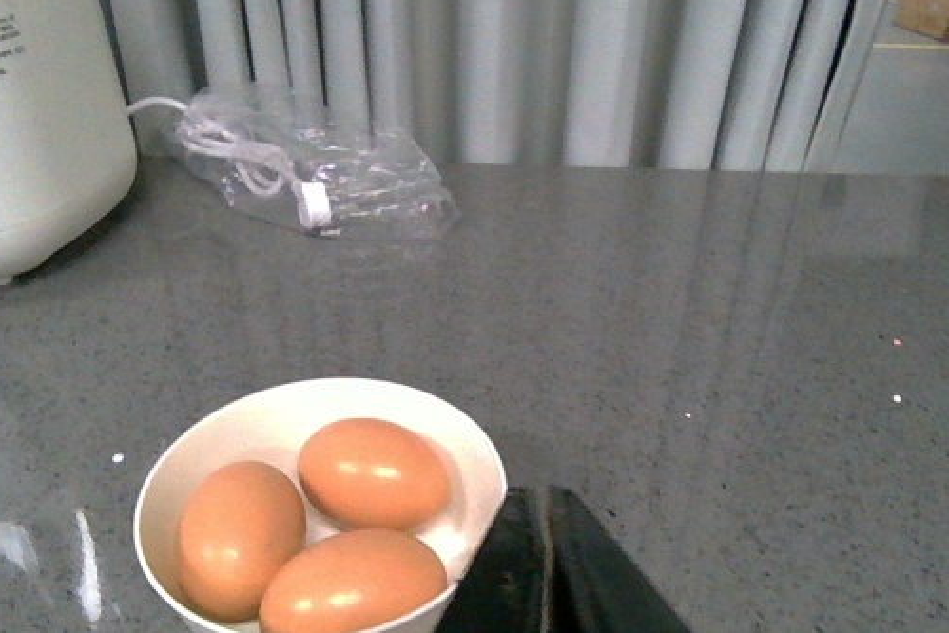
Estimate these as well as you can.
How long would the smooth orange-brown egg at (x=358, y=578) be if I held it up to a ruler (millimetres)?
54 millimetres
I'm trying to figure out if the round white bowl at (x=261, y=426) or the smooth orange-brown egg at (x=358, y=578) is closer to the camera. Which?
the smooth orange-brown egg
